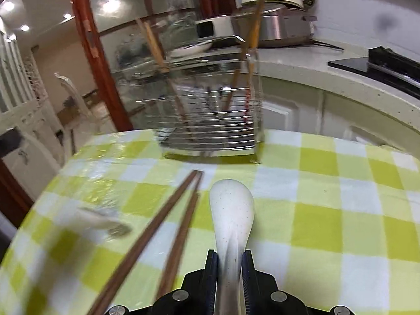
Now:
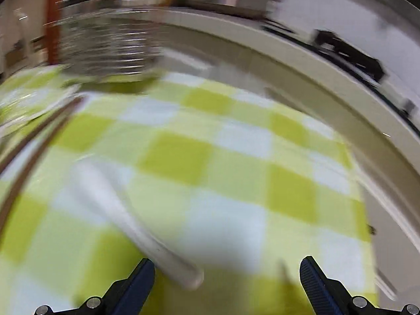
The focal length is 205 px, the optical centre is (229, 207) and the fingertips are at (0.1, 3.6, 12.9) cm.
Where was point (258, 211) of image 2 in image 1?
[383, 262]
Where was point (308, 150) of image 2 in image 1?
[405, 192]
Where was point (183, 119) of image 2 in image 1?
[308, 187]
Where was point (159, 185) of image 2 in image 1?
[315, 256]
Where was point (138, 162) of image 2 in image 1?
[291, 239]
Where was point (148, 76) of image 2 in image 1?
[256, 144]
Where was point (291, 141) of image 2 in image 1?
[391, 187]
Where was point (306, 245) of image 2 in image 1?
[416, 279]
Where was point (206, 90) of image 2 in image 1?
[311, 148]
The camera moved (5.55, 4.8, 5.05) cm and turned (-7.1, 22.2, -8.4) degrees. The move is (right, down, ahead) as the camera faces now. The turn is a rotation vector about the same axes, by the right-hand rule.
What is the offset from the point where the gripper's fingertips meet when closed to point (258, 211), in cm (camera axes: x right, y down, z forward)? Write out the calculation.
In image 1: (383, 262)
Lens distortion: too large to triangulate
Depth by eye ≈ 16.4 cm
Right of the camera = (x - centre x) · depth / focal length = (258 - 229) · 16.4 / 205 = 2.3 cm
Down from the camera = (y - centre y) · depth / focal length = (211 - 207) · 16.4 / 205 = 0.3 cm
From the fingertips = (right, down, depth) - fingertips = (2.3, 0.3, 16.4) - (0.1, 3.6, 12.9) = (2.2, -3.3, 3.5) cm
Would closing now pinch that exact spot? no
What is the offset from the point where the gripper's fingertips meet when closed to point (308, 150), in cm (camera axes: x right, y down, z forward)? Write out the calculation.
In image 1: (405, 192)
Lens distortion: too large to triangulate
Depth by eye ≈ 23.6 cm
Right of the camera ≈ 9.9 cm
Down from the camera ≈ -7.1 cm
From the fingertips = (right, down, depth) - fingertips = (9.9, -7.1, 23.6) - (0.1, 3.6, 12.9) = (9.8, -10.7, 10.7) cm
Would closing now pinch that exact spot? no
